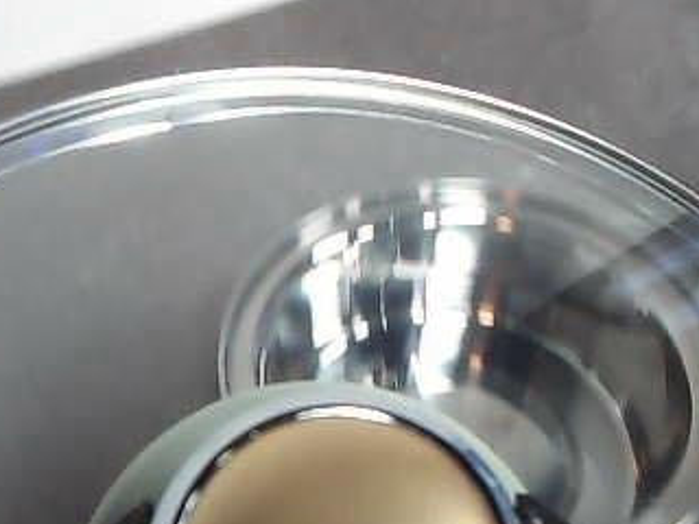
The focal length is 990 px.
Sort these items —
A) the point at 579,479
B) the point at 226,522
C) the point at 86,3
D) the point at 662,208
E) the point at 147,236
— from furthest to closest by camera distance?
the point at 86,3
the point at 147,236
the point at 579,479
the point at 662,208
the point at 226,522

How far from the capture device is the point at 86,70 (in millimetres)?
843

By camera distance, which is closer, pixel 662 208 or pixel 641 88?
pixel 662 208

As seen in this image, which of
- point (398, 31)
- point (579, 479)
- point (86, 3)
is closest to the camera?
point (579, 479)

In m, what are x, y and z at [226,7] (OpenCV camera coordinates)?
(-0.108, -0.222, 0.887)

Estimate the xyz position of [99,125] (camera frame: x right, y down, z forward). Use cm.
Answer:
(-5.3, -2.9, 21.1)

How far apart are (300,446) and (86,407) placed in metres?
0.48

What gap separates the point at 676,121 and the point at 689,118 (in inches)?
0.45

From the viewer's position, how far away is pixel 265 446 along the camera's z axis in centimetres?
11.1

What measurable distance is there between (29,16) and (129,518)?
2.458ft

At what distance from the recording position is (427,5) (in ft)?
3.02

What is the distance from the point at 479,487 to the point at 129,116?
0.13m

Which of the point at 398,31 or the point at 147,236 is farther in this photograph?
the point at 398,31

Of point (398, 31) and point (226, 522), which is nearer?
point (226, 522)

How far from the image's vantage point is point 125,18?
0.84 metres

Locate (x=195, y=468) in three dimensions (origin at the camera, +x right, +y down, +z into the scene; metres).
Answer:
(-0.017, 0.023, 0.111)

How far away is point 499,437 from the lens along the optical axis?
1.456 ft

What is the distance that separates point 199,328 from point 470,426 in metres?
0.20

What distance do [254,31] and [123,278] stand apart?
40.4cm

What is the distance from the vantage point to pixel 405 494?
10.8cm

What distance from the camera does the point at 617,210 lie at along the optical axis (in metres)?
0.25

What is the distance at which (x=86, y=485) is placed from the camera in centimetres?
56.0

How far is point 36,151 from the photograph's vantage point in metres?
0.20
